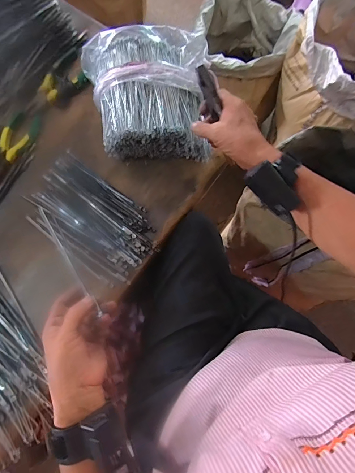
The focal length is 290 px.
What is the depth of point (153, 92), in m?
0.445
